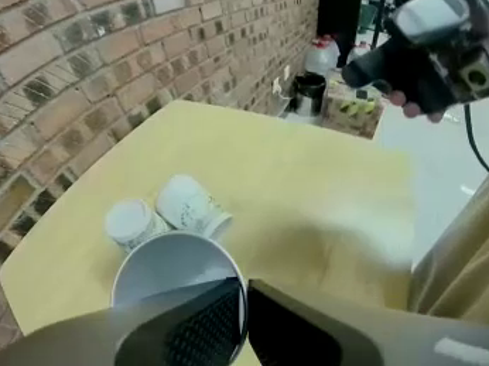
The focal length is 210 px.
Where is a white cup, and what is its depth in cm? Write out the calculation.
Location: (185, 204)
Endpoints: (166, 185), (217, 236)
Apparent span = √((217 - 166)² + (236 - 185)²) = 72 px
Real span ≈ 9.2 cm
Depth = focal length × real span / apparent span = 210 × 9.2 / 72 = 26.8 cm
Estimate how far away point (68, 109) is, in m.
0.344
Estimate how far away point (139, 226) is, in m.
0.217
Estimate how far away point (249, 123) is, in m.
0.465
